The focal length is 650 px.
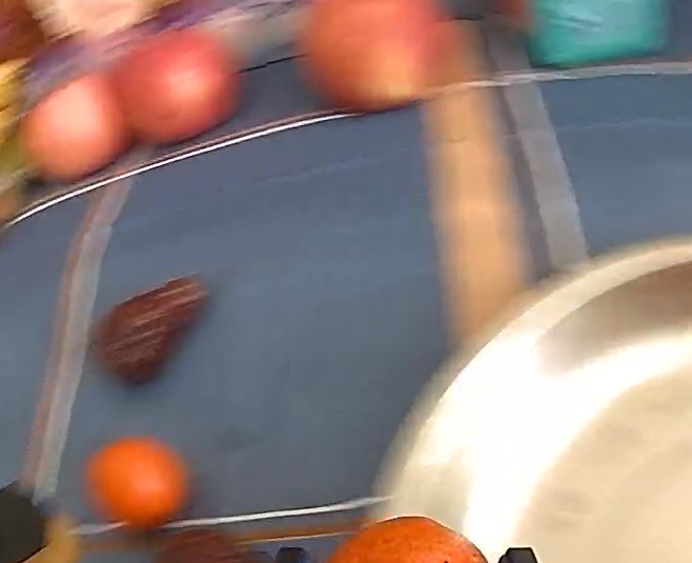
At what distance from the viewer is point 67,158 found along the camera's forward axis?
394mm

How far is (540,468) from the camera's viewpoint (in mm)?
196

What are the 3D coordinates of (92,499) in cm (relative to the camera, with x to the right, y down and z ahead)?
(-11.0, 8.8, 24.9)

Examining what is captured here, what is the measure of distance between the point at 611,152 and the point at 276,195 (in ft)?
0.53

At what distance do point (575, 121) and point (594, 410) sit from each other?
6.09 inches

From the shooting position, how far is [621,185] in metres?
0.26

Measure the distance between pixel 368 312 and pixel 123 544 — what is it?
0.14 m

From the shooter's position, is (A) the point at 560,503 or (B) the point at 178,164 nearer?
(A) the point at 560,503

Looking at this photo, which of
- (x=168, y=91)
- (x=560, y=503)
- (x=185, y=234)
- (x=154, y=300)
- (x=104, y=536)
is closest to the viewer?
(x=560, y=503)

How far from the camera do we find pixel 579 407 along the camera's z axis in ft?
0.67

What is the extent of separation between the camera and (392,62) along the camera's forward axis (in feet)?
1.04

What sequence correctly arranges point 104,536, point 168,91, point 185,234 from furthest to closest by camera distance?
point 168,91
point 185,234
point 104,536

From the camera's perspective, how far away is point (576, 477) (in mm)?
193

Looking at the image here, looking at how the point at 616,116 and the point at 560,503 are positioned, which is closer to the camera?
the point at 560,503

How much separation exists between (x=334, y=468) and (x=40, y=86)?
38.2cm

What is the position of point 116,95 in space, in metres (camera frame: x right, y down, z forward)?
(-0.148, -0.125, 0.391)

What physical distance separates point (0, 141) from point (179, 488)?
0.31 meters

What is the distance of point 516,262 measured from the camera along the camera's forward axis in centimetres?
24.7

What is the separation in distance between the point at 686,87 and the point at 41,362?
14.25 inches

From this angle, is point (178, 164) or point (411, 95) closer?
point (411, 95)

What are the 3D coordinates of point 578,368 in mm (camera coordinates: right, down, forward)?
(77, 28, 203)

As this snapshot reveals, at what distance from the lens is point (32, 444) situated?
28.0 cm

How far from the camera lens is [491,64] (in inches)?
13.78
